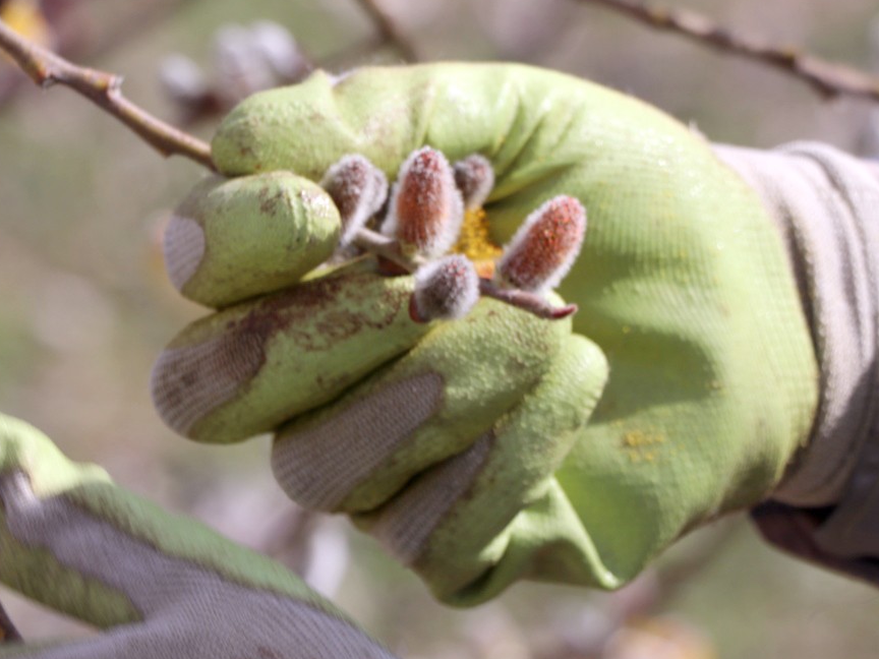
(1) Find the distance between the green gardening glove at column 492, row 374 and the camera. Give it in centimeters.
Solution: 35 cm
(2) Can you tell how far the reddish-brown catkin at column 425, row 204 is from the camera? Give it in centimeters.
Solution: 33 cm
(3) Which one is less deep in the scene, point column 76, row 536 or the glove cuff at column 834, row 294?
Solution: point column 76, row 536
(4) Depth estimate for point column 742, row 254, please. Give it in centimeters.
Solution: 39 cm
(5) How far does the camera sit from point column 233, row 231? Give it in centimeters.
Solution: 34 cm
